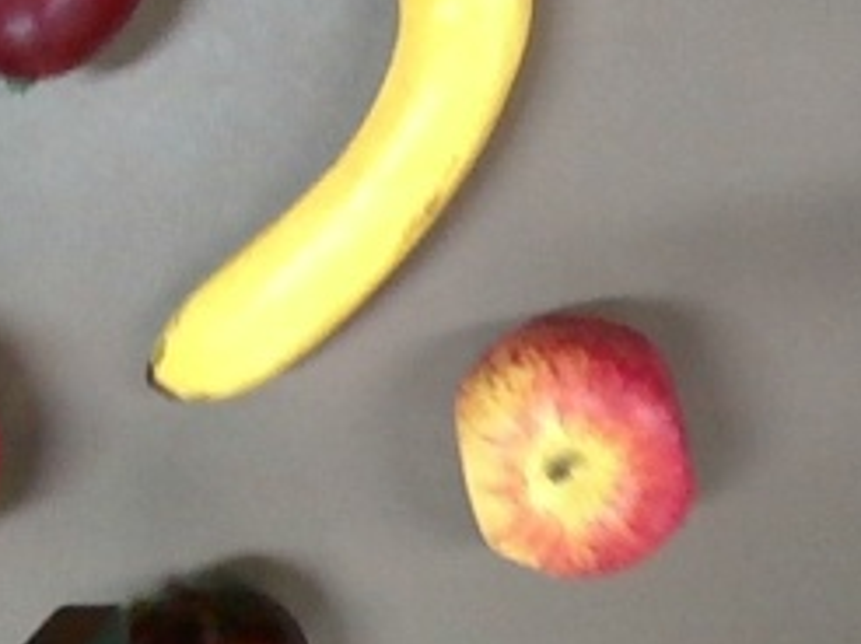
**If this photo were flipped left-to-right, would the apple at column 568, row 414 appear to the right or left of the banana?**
left

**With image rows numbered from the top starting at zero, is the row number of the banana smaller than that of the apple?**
yes

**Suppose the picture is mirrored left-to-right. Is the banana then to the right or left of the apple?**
right

